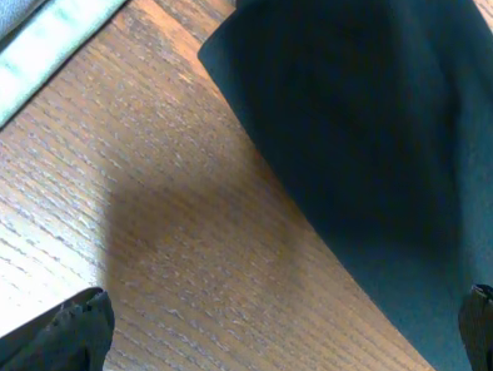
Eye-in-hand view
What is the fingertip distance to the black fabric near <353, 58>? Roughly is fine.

~11 cm

